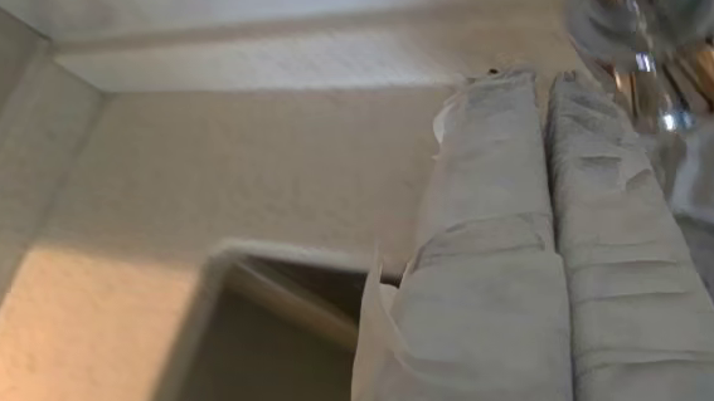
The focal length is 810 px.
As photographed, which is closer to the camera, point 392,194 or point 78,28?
point 392,194

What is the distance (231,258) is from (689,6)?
277 millimetres

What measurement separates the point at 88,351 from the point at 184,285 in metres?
0.07

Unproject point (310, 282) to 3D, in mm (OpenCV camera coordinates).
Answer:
(-21, 39, 403)

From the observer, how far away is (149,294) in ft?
1.39

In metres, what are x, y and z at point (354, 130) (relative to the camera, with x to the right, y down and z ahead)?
(0.000, -0.034, 0.388)

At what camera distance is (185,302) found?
1.334ft

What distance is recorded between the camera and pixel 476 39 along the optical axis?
0.33m

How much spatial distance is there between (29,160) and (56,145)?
0.056ft

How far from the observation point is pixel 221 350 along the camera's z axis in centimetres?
40.7

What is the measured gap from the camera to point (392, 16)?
341 mm

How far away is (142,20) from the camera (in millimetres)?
437

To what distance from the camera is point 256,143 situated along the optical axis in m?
0.43

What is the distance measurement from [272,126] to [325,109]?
3.4 cm

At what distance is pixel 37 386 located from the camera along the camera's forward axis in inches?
17.57

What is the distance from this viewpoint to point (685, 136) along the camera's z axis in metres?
0.20

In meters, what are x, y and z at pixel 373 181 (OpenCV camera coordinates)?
(0.008, -0.009, 0.368)

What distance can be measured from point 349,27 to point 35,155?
24.2 centimetres

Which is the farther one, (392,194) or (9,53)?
(9,53)

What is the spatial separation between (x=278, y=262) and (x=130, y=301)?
0.296 ft
